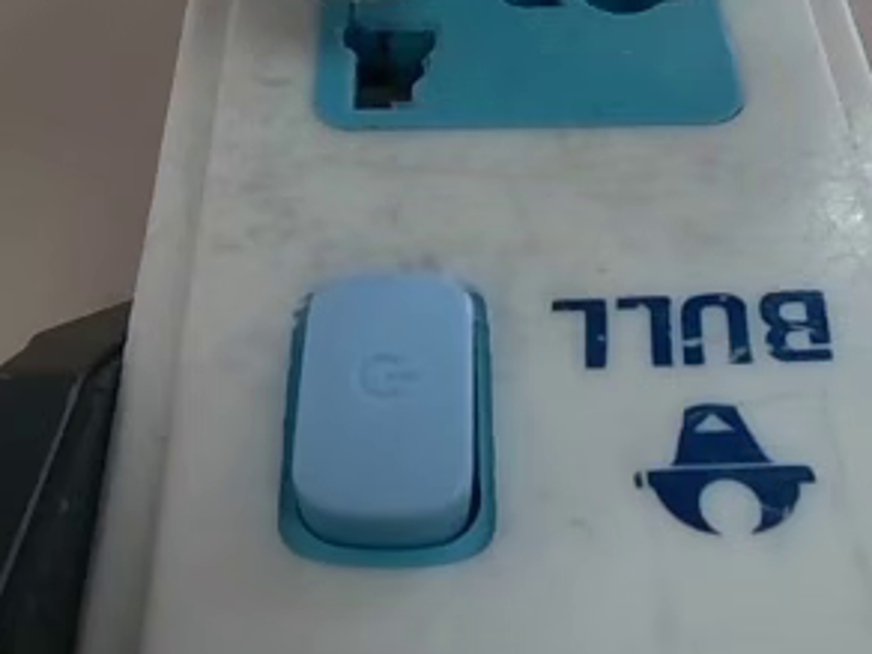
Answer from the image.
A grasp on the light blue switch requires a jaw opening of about 1.1 cm.
